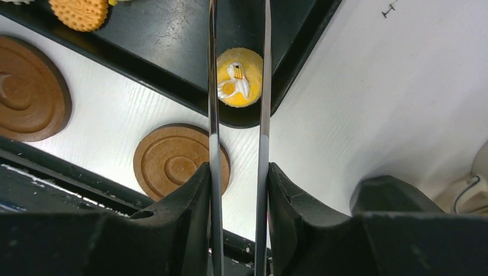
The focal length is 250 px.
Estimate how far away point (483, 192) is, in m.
0.260
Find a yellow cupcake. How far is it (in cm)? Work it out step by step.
Location: (239, 62)
Edges: (239, 48), (239, 107)
Apparent size = 107 − 48 = 59 px
Actual size ≈ 5.3 cm
Distance = focal length × actual size / apparent size = 250 × 5.3 / 59 = 22.5 cm
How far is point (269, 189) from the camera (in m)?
0.128
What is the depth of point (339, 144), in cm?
26.9
